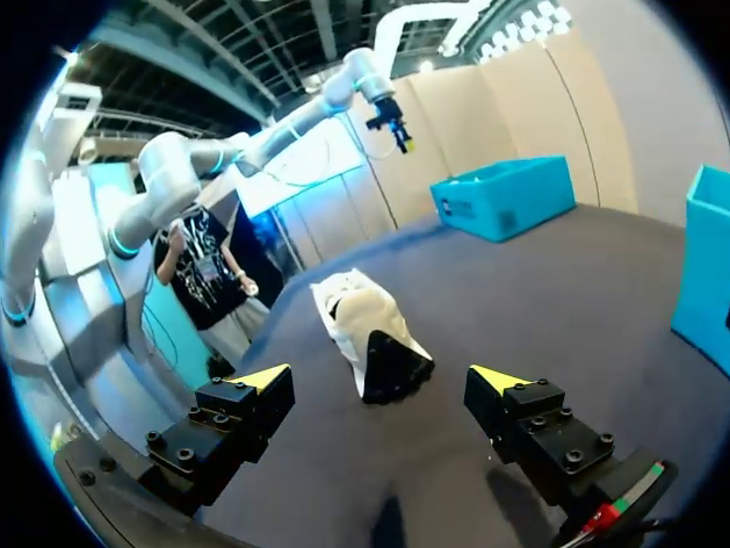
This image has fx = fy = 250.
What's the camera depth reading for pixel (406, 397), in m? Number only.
0.24
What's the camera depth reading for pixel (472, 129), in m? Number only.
1.81
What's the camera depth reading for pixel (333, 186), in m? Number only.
2.01
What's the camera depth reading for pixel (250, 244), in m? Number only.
2.03
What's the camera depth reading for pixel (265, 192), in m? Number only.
1.80
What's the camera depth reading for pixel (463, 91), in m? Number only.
1.68
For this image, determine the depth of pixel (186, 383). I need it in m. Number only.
1.70
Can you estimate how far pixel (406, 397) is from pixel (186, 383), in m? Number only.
2.46
